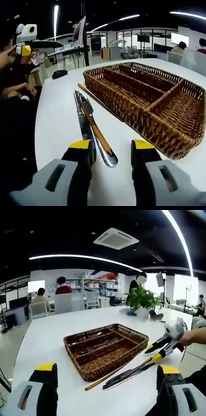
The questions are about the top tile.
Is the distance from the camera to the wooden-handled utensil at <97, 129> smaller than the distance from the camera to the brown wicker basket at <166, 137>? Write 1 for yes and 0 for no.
0
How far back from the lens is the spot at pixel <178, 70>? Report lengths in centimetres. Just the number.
46.5
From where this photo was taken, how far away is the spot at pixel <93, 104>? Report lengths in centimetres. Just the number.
22.6
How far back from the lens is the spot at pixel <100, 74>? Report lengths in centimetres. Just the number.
33.7
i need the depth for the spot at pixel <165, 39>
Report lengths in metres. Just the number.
3.192
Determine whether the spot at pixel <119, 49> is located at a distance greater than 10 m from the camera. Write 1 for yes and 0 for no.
0
